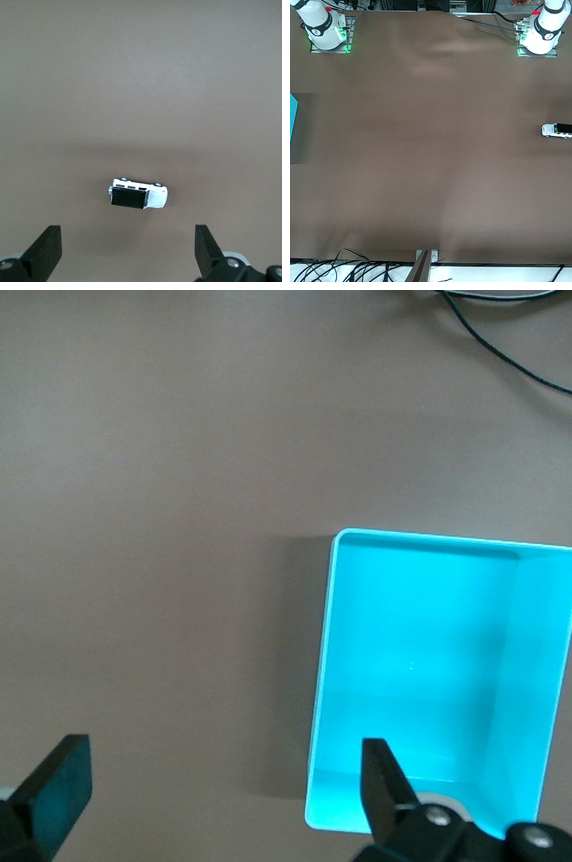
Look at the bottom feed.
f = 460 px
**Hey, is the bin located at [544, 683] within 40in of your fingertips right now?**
yes

